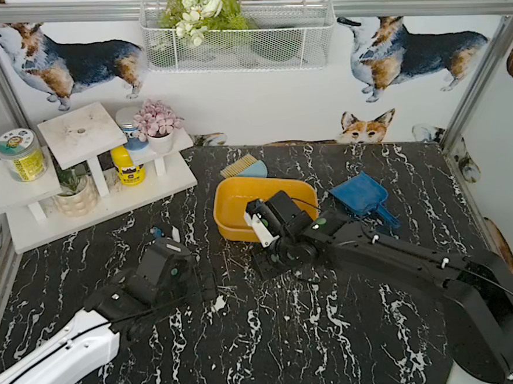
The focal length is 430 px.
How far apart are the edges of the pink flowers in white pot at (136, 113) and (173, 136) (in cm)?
9.5
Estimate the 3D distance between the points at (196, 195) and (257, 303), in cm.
33.4
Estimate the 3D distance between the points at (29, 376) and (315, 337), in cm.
58.5
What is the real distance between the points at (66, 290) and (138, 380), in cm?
26.5
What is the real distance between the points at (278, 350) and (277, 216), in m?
0.324
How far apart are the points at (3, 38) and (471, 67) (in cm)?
113.9
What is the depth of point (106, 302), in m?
0.581
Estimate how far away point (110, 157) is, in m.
1.069
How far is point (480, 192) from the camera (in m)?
1.158
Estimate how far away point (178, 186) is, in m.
1.143
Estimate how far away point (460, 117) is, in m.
1.185
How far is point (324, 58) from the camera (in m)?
0.958
